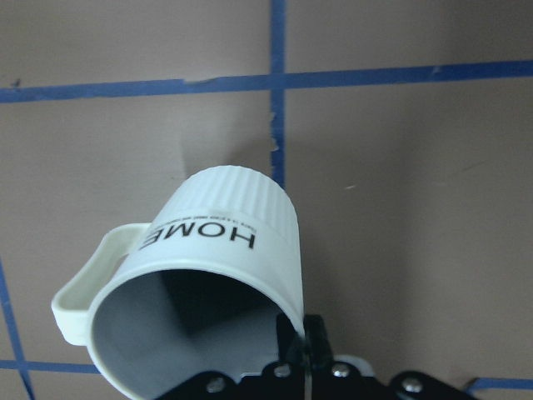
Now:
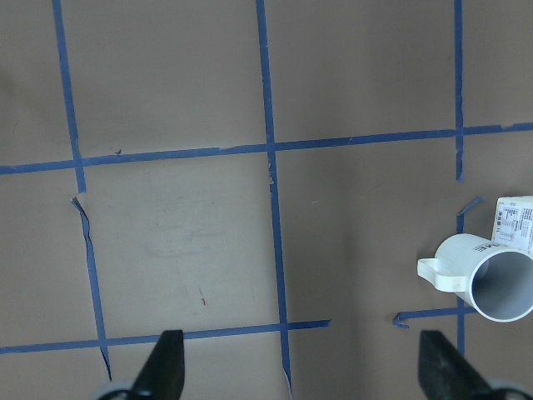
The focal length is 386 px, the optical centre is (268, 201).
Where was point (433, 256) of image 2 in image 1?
out of view
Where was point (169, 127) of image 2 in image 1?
[94, 38]
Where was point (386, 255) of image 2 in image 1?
[472, 288]
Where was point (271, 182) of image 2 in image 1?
[275, 147]
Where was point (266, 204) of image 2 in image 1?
hidden
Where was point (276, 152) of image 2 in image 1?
[287, 93]
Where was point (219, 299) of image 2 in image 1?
hidden
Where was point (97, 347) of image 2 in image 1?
[16, 371]
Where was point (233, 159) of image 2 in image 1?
[207, 102]
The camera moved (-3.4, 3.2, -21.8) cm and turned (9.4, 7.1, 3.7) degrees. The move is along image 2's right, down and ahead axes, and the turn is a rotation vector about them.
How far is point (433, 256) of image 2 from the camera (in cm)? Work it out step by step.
Same point in image 1: out of view, so can't triangulate
Estimated depth: about 50.9 cm
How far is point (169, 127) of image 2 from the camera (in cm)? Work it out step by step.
Same point in image 1: (94, 38)
Lens distortion: small
With the camera's turn undone = (94, 38) rotated by (-9.4, -7.1, -3.7) degrees = (35, 113)
Shift in x = 35 - 169 = -134 px
Pixels from centre = 35 - 268 = -233 px
Depth = (focal length * move right - pixels from centre * move ahead) / shift = (386 * (-3.4) - (-233) * (-21.8)) / (-134) = (-1312.4 - 5079.4) / (-134) = -6391.8 / (-134) = 47.7 cm
